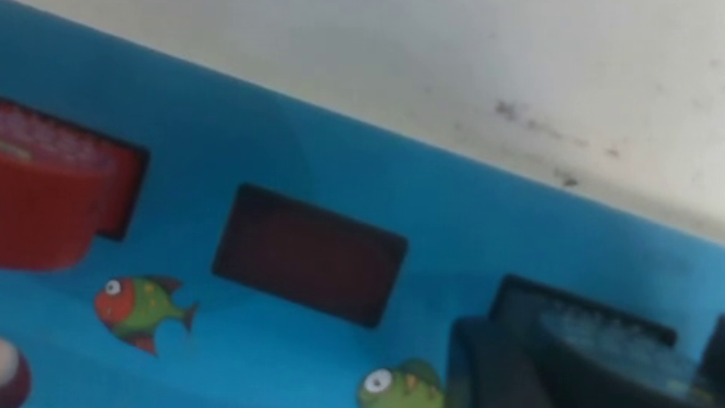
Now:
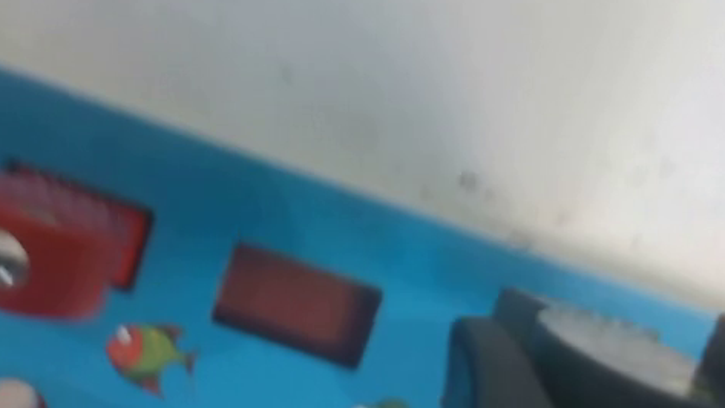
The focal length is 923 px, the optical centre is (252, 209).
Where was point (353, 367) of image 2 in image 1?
[373, 325]
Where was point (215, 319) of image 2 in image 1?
[217, 272]
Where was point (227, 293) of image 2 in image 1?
[231, 242]
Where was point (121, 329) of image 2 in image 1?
[111, 281]
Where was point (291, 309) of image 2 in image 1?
[303, 260]
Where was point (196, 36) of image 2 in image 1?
out of view
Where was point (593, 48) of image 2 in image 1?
out of view
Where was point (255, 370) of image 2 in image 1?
[261, 328]
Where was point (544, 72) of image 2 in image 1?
out of view
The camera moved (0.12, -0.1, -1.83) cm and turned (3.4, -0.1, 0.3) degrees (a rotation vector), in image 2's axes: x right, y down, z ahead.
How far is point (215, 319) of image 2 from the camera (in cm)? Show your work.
In image 1: (217, 272)
Lens distortion: small
Without the rotation = (217, 272) rotated by (-3.4, 0.1, -0.3) degrees = (219, 327)
Parallax in y = 327 - 319 = 8 px, too small to triangulate
Estimated depth ≈ 15.3 cm
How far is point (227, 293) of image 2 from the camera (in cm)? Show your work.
In image 1: (231, 242)
Lens distortion: small
Without the rotation = (231, 242) rotated by (-3.4, 0.1, -0.3) degrees = (233, 297)
Parallax in x = 233 - 227 = 6 px, too small to triangulate
Estimated depth ≈ 15.3 cm
